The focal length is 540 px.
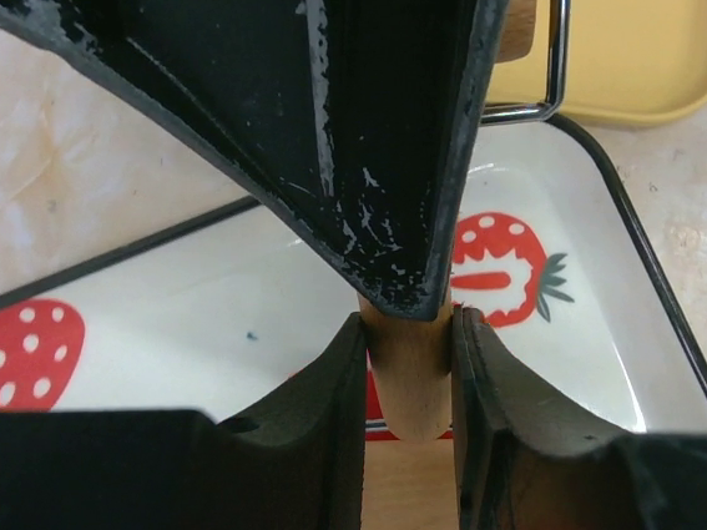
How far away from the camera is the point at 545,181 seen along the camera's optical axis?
0.684 ft

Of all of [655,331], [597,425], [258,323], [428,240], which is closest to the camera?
[597,425]

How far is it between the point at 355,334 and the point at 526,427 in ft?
0.191

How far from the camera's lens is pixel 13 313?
0.836 ft

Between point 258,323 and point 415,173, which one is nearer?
point 415,173

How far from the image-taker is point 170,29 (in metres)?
0.084

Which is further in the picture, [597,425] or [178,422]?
[597,425]

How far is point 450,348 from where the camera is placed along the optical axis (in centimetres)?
13.6

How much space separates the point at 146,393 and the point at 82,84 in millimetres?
155

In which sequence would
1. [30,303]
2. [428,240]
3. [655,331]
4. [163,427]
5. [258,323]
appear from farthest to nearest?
[30,303]
[258,323]
[655,331]
[428,240]
[163,427]

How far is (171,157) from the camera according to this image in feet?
0.844

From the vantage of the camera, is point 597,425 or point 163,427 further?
point 597,425

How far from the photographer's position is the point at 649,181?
20.3cm

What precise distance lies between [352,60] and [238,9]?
18 mm

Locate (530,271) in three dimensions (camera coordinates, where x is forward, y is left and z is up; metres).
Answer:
(0.205, -0.070, -0.002)

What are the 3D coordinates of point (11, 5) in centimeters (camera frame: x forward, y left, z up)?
(7.5, 4.4, 3.4)

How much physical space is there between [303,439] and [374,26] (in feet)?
0.180

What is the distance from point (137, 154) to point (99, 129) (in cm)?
2.6

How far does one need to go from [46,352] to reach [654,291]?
253 mm

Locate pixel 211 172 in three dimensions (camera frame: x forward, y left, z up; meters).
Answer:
(0.251, 0.063, 0.042)

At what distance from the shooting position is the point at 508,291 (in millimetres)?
206

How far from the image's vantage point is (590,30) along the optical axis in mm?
216

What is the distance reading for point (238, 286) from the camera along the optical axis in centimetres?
23.4
